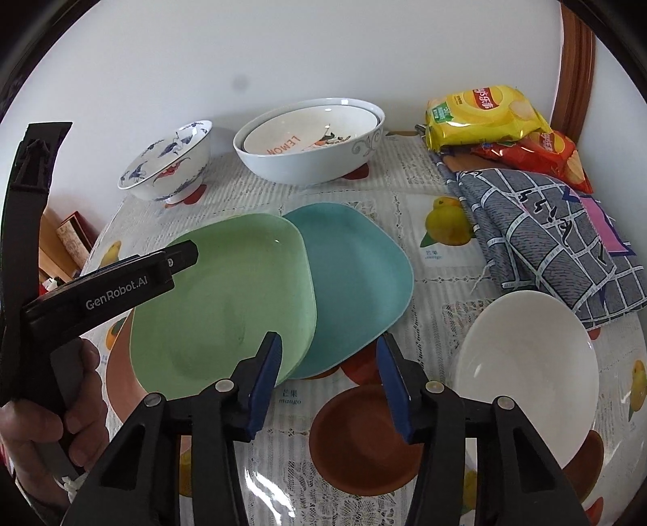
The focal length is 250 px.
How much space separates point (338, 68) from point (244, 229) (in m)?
0.324

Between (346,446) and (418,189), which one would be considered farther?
(418,189)

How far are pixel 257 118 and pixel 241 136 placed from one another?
55 millimetres

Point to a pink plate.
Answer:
(117, 372)

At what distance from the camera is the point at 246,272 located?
188 mm

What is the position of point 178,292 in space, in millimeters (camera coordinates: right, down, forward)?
(-123, 13, 179)

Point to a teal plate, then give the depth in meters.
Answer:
(356, 278), 0.210 meters

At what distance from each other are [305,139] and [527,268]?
1.122 feet

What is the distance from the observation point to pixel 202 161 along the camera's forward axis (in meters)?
0.305

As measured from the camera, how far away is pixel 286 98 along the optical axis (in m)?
0.338

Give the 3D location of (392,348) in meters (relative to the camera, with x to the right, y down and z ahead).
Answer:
(0.027, 0.031, 0.099)

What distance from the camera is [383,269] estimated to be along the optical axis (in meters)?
0.202

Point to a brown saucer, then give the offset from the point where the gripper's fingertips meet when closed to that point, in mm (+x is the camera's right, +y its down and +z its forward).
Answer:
(356, 441), offset (17, 68, 4)

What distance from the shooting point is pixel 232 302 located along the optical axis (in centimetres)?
18.1

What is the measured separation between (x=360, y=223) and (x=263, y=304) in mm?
111

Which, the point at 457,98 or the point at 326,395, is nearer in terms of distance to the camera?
the point at 326,395

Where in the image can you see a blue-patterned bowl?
(170,161)

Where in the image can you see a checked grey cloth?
[545, 226]

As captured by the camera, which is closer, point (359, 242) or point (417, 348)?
point (417, 348)

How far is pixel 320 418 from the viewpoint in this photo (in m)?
0.132

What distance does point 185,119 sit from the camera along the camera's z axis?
0.341m

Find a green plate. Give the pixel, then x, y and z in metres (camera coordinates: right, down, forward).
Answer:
(227, 299), at (-0.079, 0.018, 0.182)

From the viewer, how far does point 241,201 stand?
29.9cm
